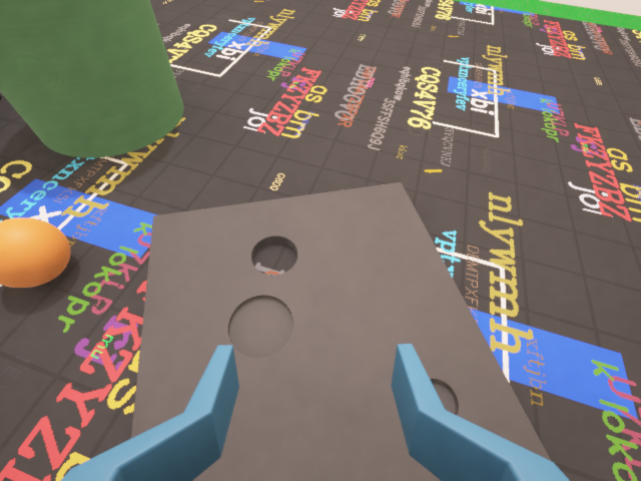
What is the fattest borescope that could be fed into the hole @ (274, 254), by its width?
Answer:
3 cm
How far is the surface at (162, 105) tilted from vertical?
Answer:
1°
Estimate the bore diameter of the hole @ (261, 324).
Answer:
4 cm
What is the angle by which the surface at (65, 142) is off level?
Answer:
89°
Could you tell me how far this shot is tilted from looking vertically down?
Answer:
36°
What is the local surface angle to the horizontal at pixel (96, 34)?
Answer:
90°
